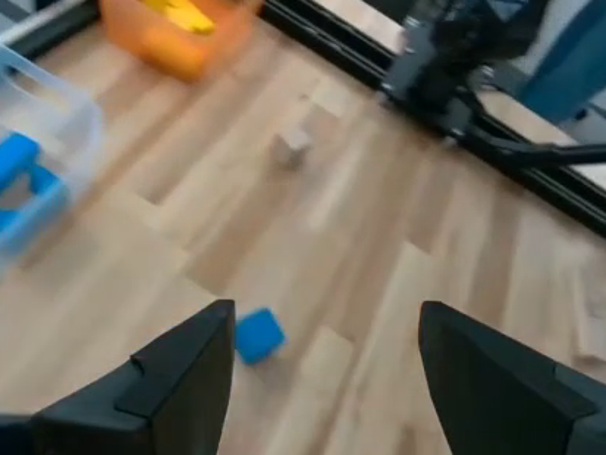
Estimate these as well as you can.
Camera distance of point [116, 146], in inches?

Estimated at 17.4 inches.

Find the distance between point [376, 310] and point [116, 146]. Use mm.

Roughly 290 millimetres.

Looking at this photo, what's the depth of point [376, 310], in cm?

About 45.4 centimetres from the camera.

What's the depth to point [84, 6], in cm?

Its depth is about 50.7 centimetres.

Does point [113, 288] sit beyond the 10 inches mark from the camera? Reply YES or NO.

YES.

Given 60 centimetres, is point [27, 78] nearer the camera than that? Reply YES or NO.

YES.

